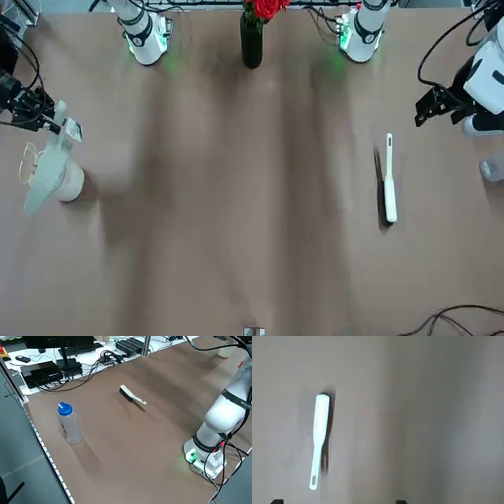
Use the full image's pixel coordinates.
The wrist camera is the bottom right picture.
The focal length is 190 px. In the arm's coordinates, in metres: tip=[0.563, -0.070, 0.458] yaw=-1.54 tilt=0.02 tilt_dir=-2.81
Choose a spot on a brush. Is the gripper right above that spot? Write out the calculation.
Brush: at (318, 439)
Going straight down, the gripper lands at: (350, 435)
Gap right in the picture ≈ -0.092 m
Gap up in the picture ≈ -0.006 m
Picture right, in the arm's axes = (cos(yaw), sin(yaw)) = (cos(-1.54), sin(-1.54)) = (0.031, -1.000)
Picture up, in the arm's axes = (-sin(yaw), cos(yaw)) = (1.000, 0.031)
Move = gap right × picture right + gap up × picture up = -0.092 × (0.031, -1.000) + (-0.006) × (1.000, 0.031) = (-0.009, 0.092) m
Target = tip + move = (0.563, -0.070) + (-0.009, 0.092) = (0.554, 0.022) m
Length of the move = √((-0.009)² + 0.092²) = 0.092 m
Lined up (within 0.02 m)? 0.092 ≥ 0.02, so no
